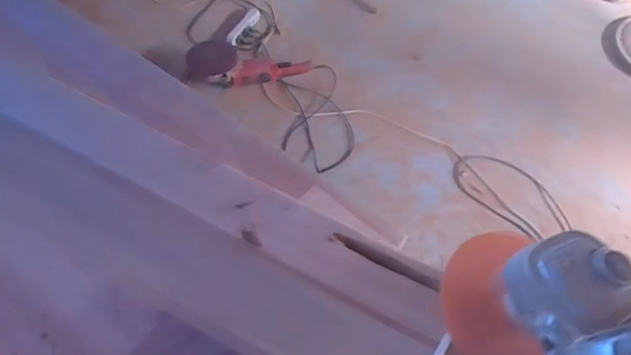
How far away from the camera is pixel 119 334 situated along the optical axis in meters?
0.782

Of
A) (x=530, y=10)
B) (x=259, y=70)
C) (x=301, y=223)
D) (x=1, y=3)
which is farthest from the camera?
(x=530, y=10)

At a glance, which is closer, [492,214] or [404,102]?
[492,214]

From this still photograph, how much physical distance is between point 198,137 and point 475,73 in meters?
1.278

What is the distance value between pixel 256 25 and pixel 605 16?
1.465 meters

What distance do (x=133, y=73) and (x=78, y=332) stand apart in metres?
0.616

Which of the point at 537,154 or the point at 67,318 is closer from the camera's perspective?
the point at 67,318

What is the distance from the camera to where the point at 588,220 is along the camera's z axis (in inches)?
59.13

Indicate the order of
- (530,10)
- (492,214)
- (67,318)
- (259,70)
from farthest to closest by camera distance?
(530,10)
(259,70)
(492,214)
(67,318)

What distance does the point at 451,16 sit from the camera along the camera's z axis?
194.0 cm

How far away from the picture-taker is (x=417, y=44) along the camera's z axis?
75.53 inches

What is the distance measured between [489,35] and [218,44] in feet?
3.535

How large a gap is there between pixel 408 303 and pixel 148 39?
1771mm

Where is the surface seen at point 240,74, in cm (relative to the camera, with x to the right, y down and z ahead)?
(-26.9, -37.1, 171.0)

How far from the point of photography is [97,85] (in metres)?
1.125

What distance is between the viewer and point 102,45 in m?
1.146

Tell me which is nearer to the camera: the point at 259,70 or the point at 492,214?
the point at 492,214

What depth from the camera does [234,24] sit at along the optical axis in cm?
189.6

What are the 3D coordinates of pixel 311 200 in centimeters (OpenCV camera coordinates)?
(-0.7, 3.9, 80.7)

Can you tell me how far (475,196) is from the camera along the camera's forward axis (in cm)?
155.0

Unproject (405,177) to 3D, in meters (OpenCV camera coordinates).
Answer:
(0.292, 0.001, 1.537)

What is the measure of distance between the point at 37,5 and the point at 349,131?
3.226 feet

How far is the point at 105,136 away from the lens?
1117 millimetres
